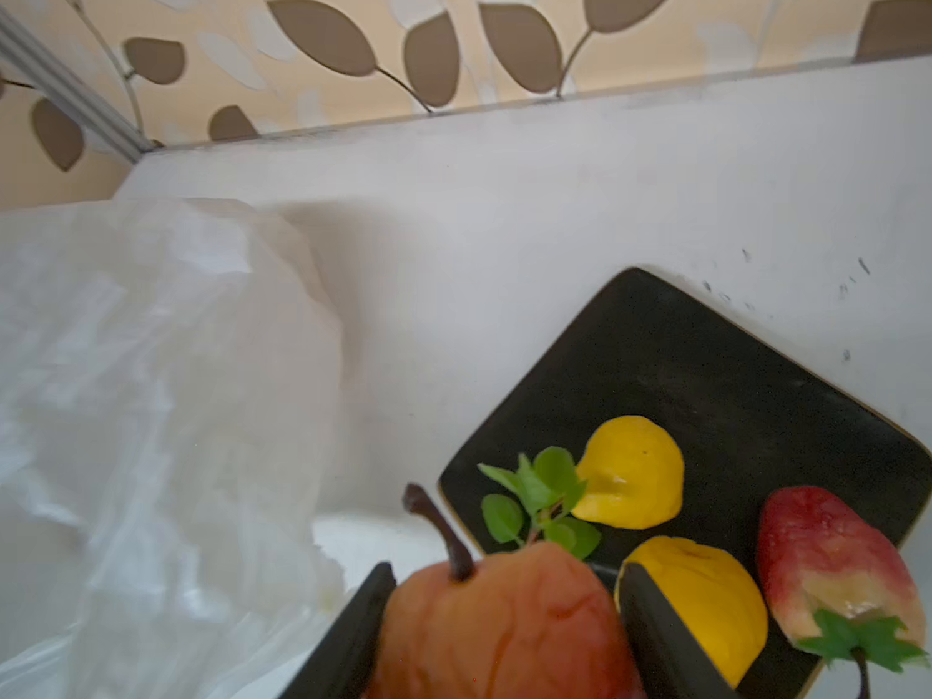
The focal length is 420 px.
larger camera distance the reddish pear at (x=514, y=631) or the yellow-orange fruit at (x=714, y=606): yellow-orange fruit
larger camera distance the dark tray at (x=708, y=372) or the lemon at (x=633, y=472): dark tray
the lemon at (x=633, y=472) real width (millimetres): 53
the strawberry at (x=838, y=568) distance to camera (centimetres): 17.1
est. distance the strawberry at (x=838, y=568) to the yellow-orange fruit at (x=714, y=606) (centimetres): 5.2
